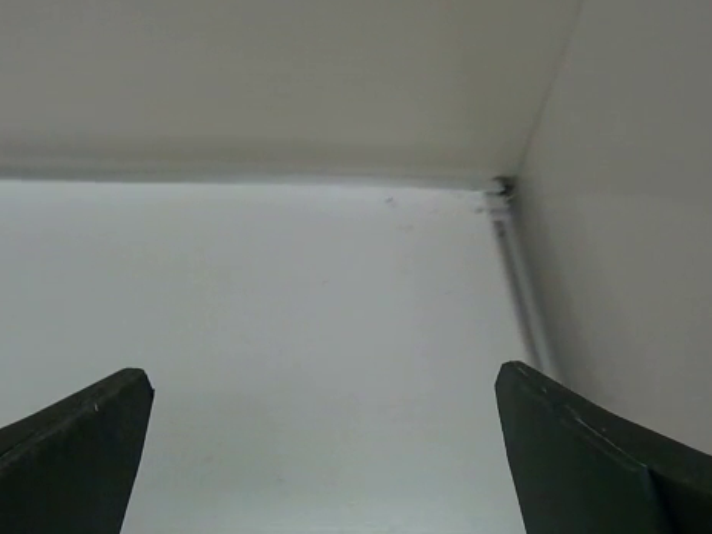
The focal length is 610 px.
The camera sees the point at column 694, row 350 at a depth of 426 mm.
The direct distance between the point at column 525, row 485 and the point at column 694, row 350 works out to 361 mm.
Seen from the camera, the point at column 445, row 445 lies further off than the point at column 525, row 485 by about 373 mm.
